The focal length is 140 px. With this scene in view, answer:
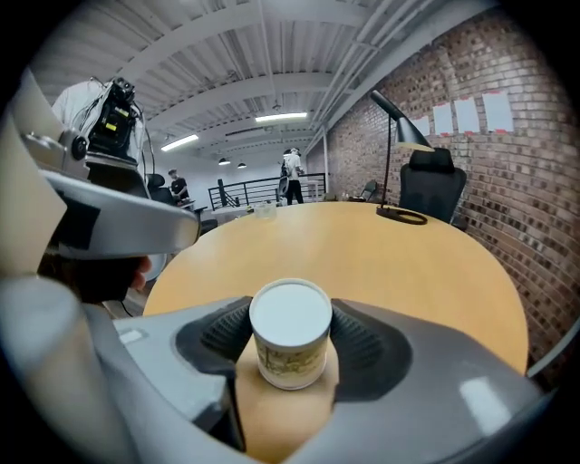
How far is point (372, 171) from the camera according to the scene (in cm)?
215.6

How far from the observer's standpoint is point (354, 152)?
2.634m

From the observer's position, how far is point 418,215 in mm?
481

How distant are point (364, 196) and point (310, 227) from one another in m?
2.286

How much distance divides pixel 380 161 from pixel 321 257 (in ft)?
7.942

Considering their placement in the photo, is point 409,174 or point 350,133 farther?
point 350,133

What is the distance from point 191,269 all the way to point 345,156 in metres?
3.820

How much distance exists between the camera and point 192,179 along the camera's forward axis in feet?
14.857

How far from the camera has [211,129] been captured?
3548 mm

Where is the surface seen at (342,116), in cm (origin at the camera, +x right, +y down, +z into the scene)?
(131.9, -295.5, 278.0)

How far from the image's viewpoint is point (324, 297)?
0.088 m

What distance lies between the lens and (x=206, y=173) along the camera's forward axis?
16.692ft

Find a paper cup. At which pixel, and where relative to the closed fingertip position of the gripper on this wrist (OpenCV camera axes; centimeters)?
(291, 335), offset (0.7, 0.9, -3.7)

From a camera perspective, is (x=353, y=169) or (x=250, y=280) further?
(x=353, y=169)

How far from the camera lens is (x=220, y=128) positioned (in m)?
3.586

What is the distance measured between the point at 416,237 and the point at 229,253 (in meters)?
0.545

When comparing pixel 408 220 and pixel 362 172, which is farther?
pixel 362 172

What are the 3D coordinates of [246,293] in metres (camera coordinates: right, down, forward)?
(-0.077, 0.108, 0.222)
